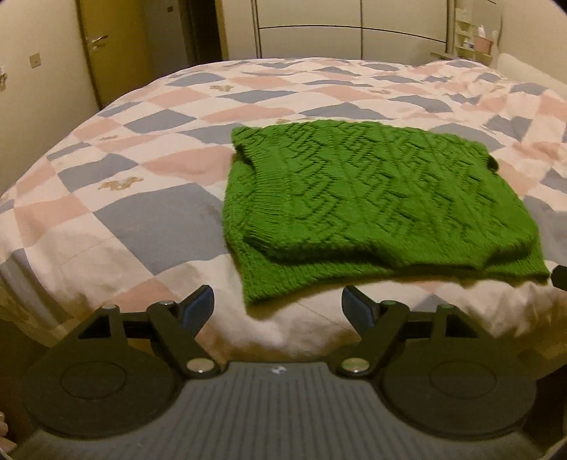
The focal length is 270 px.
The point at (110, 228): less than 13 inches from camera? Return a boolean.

true

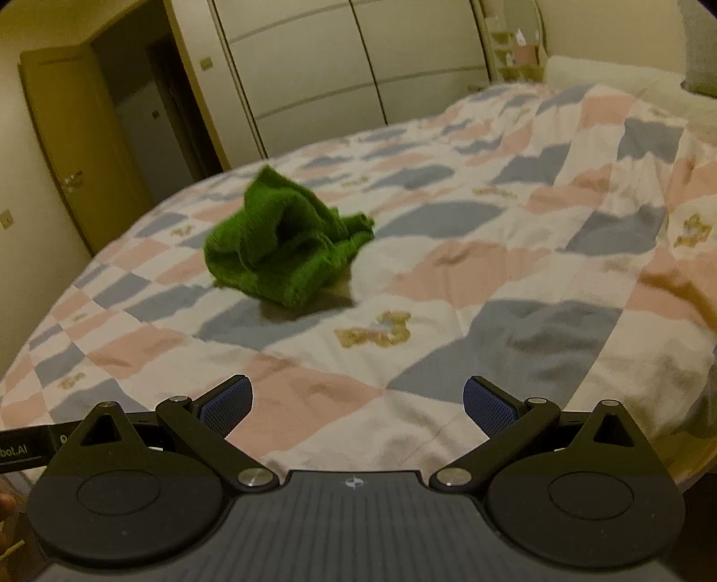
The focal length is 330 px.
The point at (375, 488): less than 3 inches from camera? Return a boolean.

true

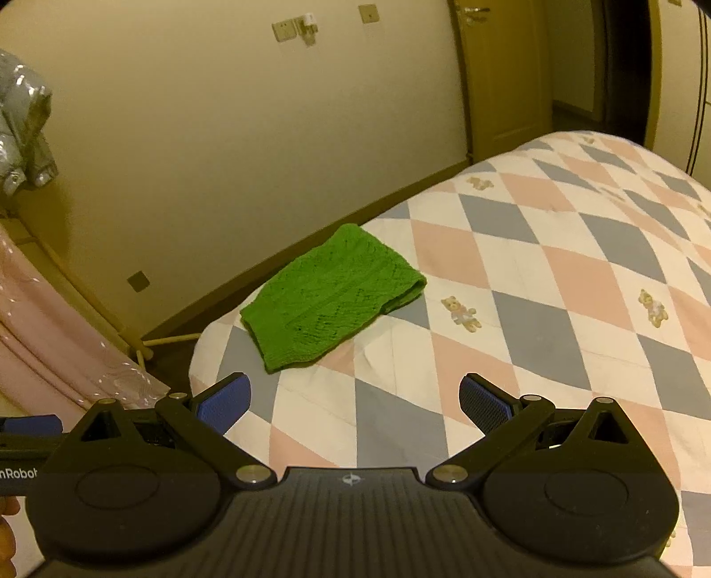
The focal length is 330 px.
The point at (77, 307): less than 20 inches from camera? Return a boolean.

false

